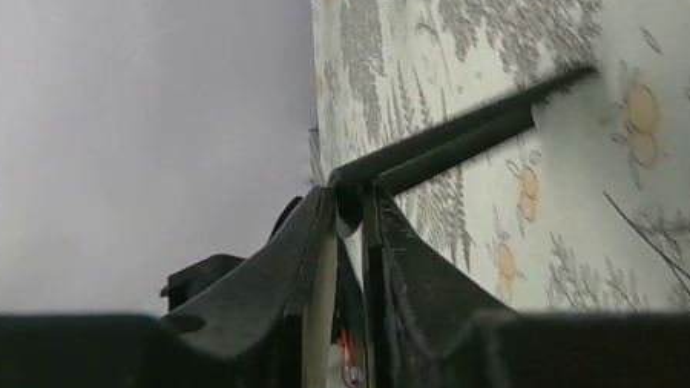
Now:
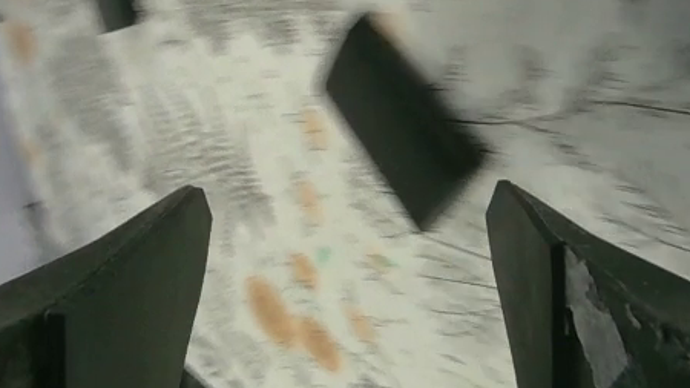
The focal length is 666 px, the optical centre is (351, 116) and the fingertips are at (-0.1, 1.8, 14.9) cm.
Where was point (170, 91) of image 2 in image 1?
[415, 78]
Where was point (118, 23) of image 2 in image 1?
out of view
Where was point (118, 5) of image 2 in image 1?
out of view
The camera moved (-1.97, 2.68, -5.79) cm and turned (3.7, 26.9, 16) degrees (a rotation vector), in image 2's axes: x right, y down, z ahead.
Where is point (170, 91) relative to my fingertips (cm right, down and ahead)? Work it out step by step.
In image 1: (415, 78)
Lens distortion: small
Without the rotation = (415, 78) rotated by (-3.7, -26.9, -16) degrees = (86, 149)
Parallax in x = 86 - 170 = -84 px
Pixels from centre = 86 - 351 = -265 px
Depth = (focal length × move right - pixels from centre × move ahead) / parallax = (666 × (-1.97) - (-265) × (-5.79)) / (-84) = (-1312.02 - 1534.35) / (-84) = -2846.37 / (-84) = 33.9 cm
Right of the camera = (x - centre x) × depth / focal length = (170 - 351) × 33.9 / 666 = -9.2 cm
Down from the camera = (y - centre y) × depth / focal length = (91 - 116) × 33.9 / 666 = -1.3 cm
From the fingertips = (right, down, depth) - fingertips = (-9.2, -1.3, 33.9) - (-0.1, 1.8, 14.9) = (-9.1, -3.1, 19.0) cm
Would closing now pinch that exact spot? no
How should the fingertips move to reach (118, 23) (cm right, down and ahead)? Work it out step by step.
In image 1: out of view, so can't triangulate
Depth by eye ≈ 33.7 cm
Right of the camera = (x - centre x) × depth / focal length = (118 - 351) × 33.7 / 666 = -11.8 cm
Down from the camera = (y - centre y) × depth / focal length = (23 - 116) × 33.7 / 666 = -4.7 cm
From the fingertips = (right, down, depth) - fingertips = (-11.8, -4.7, 33.7) - (-0.1, 1.8, 14.9) = (-11.7, -6.5, 18.8) cm
Would closing now pinch that exact spot? no
